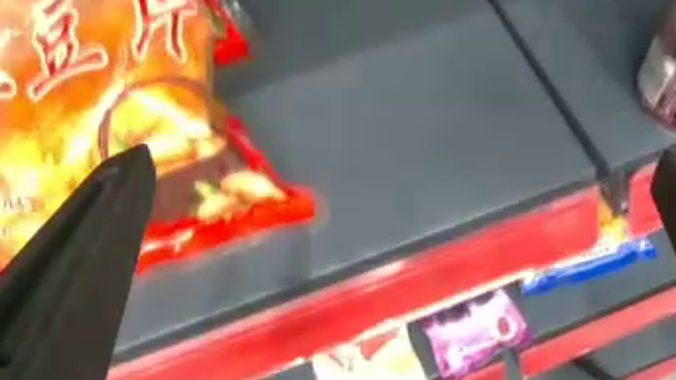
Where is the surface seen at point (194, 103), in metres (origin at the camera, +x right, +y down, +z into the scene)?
(-0.071, -0.042, 0.321)

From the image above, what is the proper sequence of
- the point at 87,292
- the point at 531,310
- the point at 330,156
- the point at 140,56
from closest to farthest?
the point at 87,292, the point at 140,56, the point at 330,156, the point at 531,310

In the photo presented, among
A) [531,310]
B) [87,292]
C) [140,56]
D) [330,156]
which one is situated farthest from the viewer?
[531,310]

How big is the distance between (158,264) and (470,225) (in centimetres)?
17.0

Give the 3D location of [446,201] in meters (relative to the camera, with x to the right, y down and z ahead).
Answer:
(0.059, 0.007, 0.355)

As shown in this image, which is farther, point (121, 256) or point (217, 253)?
point (217, 253)

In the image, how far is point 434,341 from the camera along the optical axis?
2.350 feet

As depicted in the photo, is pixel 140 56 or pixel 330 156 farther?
pixel 330 156

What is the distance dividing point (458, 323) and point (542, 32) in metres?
0.403

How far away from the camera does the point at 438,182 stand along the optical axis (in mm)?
362

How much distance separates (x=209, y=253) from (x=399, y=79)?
0.154 metres

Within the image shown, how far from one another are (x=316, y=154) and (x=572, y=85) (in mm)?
157

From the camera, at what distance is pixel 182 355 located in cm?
33.7

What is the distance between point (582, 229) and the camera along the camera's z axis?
35.9 cm

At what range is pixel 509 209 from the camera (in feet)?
1.147

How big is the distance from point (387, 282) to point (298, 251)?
5.1cm

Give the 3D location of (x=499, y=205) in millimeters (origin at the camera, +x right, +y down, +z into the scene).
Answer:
(88, 9, 351)

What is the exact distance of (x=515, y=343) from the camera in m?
0.710

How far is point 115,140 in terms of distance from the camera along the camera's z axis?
31.3 centimetres

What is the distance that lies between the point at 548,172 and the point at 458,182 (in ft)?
0.165

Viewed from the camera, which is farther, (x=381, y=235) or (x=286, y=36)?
(x=286, y=36)

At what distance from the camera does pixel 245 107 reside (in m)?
0.402

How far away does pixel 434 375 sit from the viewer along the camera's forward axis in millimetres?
707
